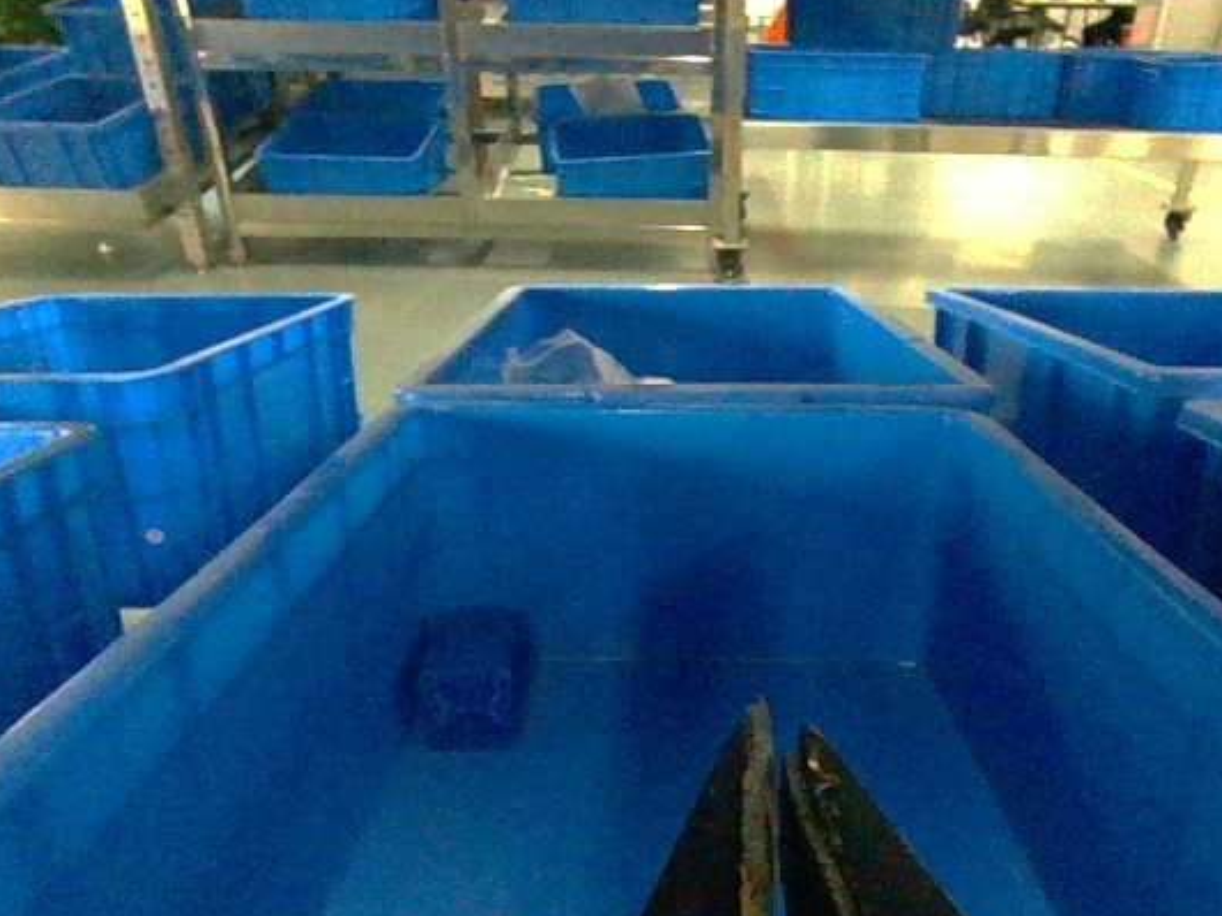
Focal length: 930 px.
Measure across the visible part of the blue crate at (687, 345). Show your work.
True span ≈ 33.8 cm
Endpoints: (452, 344), (935, 348)
Span in the image = √((935 − 452)² + (348 − 344)²) = 483 px
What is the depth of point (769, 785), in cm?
8.6
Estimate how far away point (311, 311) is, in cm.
83.7
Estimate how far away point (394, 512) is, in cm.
45.8
